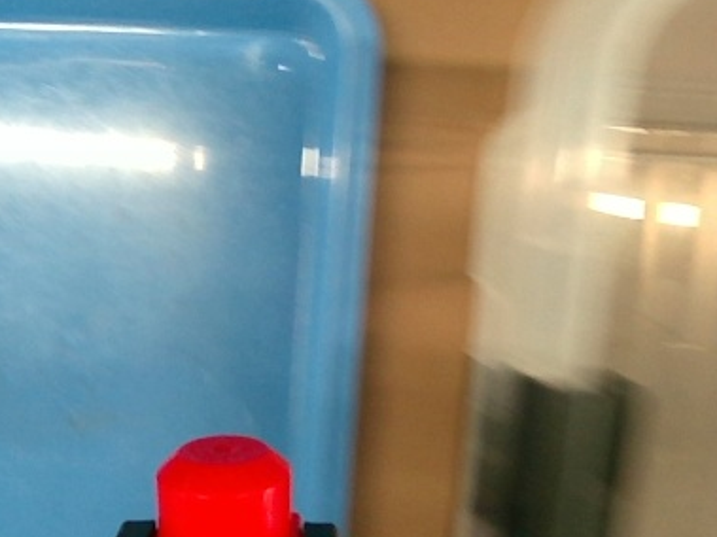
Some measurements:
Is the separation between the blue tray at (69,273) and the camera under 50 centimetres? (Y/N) Y
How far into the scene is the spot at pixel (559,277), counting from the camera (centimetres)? 18 centimetres
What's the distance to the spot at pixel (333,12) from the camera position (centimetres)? 30 centimetres
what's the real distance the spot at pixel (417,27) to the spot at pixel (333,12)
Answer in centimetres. 5 centimetres
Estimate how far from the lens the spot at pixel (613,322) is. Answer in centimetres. 35 centimetres
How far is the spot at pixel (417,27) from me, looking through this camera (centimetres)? 33 centimetres
